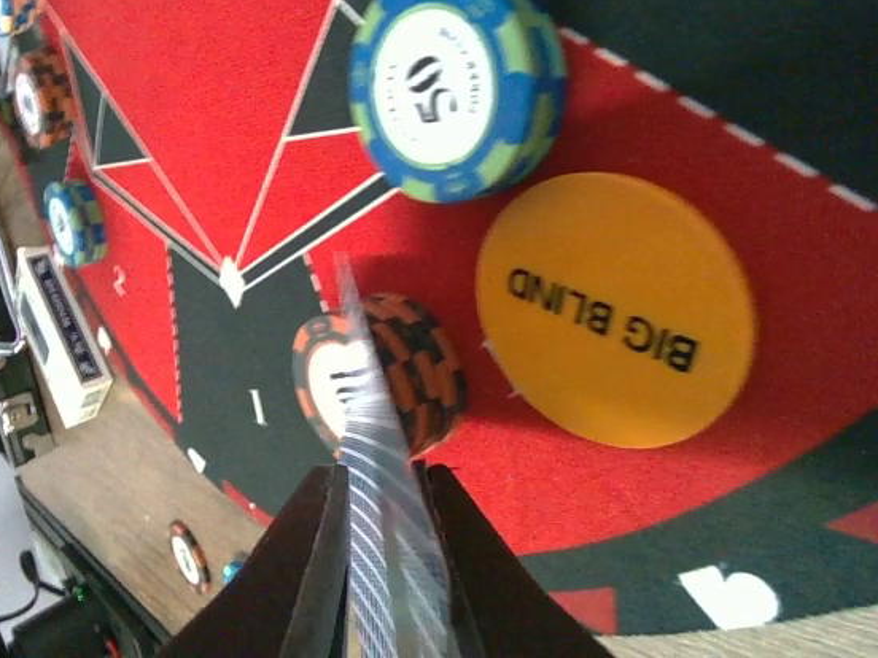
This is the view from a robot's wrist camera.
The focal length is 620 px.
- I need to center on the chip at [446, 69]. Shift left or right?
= right
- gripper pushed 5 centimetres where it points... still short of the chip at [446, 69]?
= no
